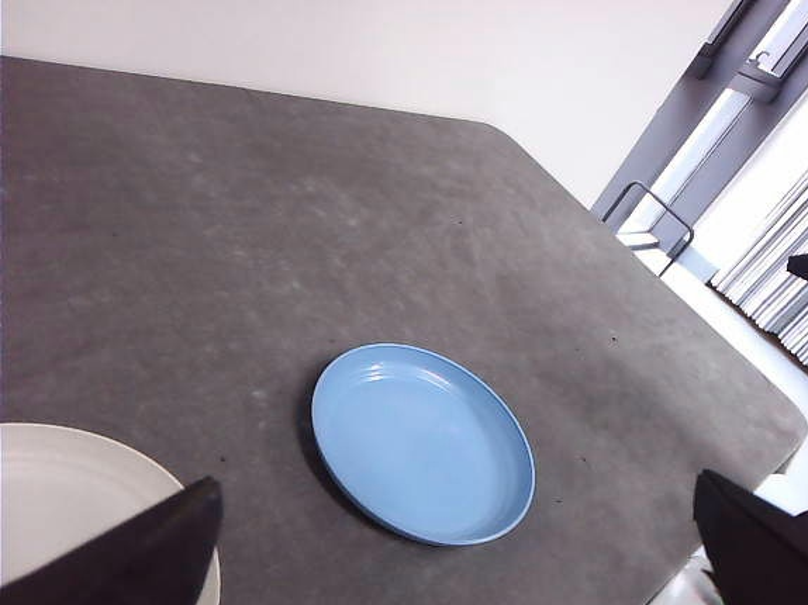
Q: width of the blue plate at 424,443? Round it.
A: 20 cm
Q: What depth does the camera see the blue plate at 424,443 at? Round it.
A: 54 cm
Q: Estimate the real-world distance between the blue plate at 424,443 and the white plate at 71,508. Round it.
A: 26 cm
